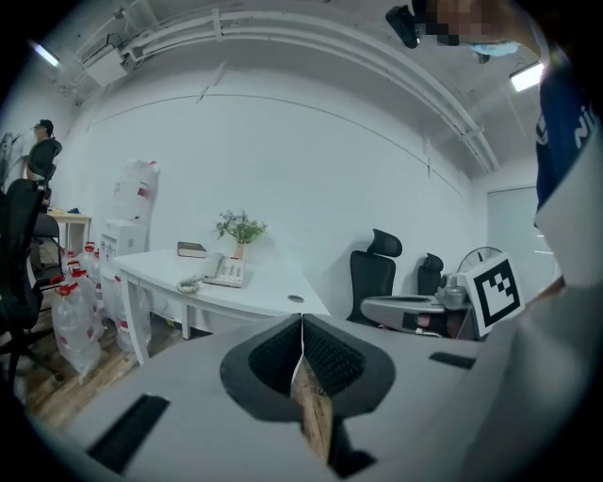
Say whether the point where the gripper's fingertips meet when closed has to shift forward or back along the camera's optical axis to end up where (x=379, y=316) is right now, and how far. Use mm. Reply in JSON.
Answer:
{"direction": "forward", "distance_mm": 39}

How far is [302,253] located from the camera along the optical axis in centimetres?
103.9

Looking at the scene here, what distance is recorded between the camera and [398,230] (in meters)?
1.160

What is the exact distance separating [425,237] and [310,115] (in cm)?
165.0

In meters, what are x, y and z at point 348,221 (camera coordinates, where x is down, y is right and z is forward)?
(-0.167, 0.373, 1.082)

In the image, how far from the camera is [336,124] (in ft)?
3.449

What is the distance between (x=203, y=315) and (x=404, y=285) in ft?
6.114

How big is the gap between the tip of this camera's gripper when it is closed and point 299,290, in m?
0.563

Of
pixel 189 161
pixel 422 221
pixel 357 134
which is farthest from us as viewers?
pixel 422 221

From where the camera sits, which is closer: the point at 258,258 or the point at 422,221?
the point at 258,258

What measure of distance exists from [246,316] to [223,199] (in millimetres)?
856

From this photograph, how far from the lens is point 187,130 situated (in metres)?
0.861

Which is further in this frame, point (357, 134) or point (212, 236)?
point (357, 134)

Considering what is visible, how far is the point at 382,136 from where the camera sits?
44.25 inches

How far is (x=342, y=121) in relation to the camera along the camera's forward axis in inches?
41.67

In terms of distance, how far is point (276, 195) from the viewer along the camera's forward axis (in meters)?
0.996

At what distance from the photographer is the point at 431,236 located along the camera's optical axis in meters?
1.237

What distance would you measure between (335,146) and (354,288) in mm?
1142

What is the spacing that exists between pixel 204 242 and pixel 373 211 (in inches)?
53.44

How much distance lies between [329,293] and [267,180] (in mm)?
989

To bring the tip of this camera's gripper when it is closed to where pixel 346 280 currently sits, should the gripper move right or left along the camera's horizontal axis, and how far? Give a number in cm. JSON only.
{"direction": "right", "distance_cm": 36.0}

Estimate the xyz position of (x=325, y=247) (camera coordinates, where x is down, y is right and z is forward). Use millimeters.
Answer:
(32, 187, 1062)

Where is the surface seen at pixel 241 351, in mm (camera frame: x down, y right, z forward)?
(56, -30, 59)

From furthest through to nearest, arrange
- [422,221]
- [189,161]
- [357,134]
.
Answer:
[422,221] → [357,134] → [189,161]

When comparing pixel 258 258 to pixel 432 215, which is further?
pixel 432 215

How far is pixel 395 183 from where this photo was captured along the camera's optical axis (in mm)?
1146

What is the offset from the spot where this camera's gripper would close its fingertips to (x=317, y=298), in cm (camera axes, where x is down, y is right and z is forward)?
(19.1, 6.3, 48.3)
